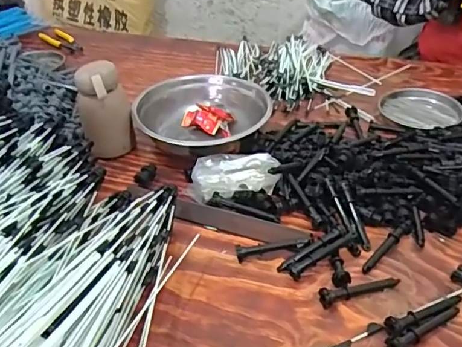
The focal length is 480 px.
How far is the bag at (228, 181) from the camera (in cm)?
66.8
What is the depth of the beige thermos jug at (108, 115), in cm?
76.9
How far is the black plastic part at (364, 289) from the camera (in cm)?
52.4
